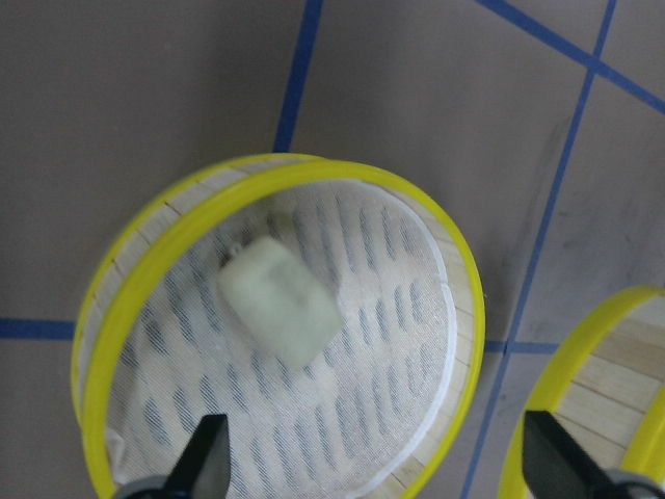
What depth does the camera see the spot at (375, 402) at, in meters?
0.300 m
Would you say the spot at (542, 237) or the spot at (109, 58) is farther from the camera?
the spot at (542, 237)
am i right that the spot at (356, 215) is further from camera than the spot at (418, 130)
nope
